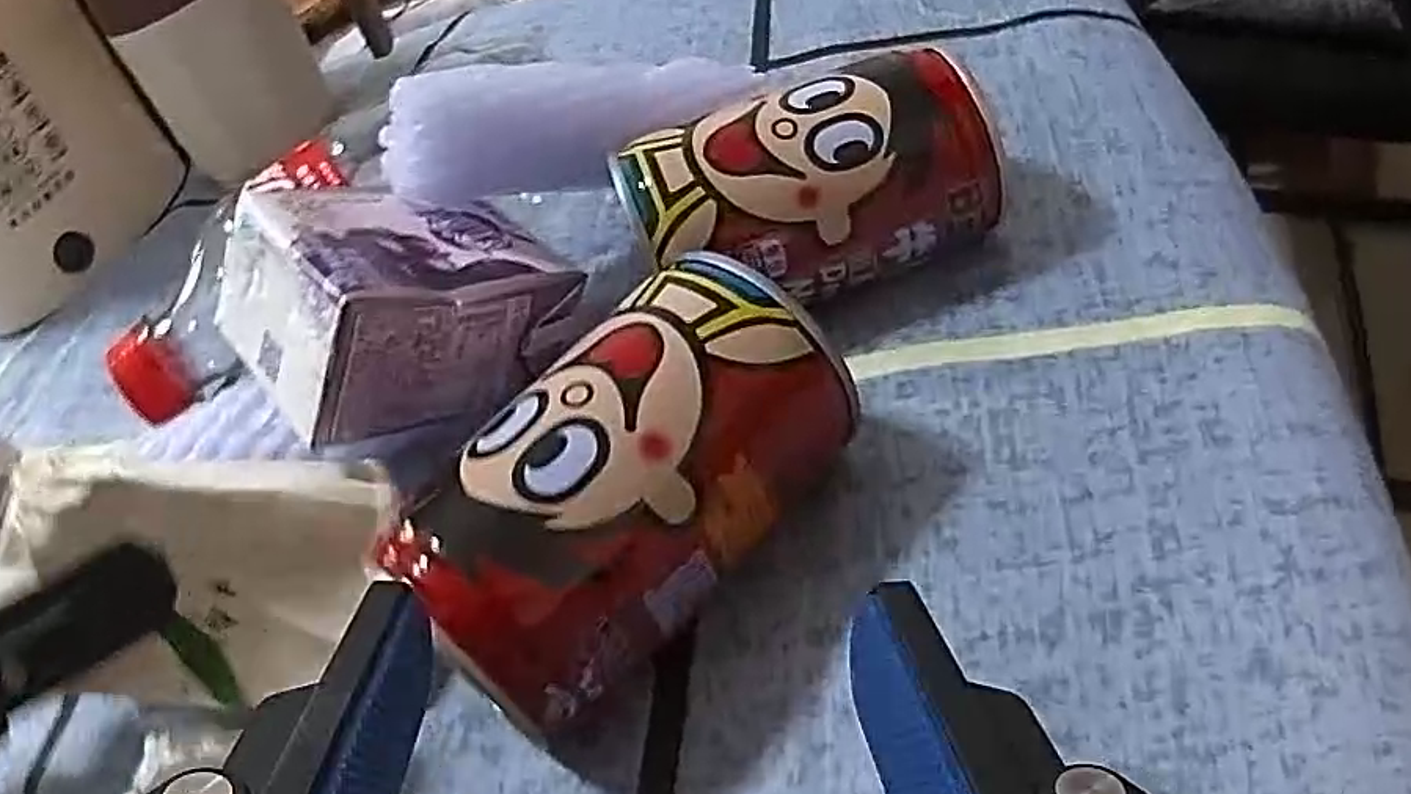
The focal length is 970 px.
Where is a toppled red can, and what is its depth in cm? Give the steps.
Location: (641, 490)
Endpoints: (527, 385), (717, 579)
Apparent size = √((717 - 527)² + (579 - 385)²) = 272 px
True size ≈ 4.7 cm
Depth = focal length · true size / apparent size = 970 · 4.7 / 272 = 16.8 cm
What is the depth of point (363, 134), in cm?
40.2
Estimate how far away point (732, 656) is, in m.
0.172
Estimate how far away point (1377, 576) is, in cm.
13.3
